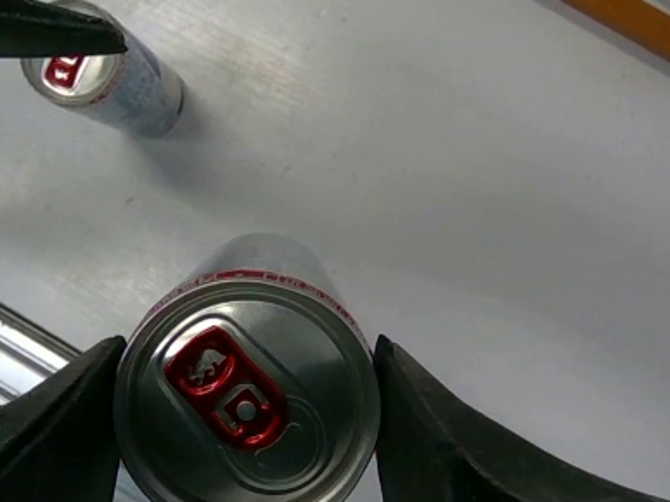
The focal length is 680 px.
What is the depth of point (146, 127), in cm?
42.1
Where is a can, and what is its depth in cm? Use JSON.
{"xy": [246, 402], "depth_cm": 12.6}
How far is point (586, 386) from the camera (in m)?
0.441
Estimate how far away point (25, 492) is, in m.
0.088
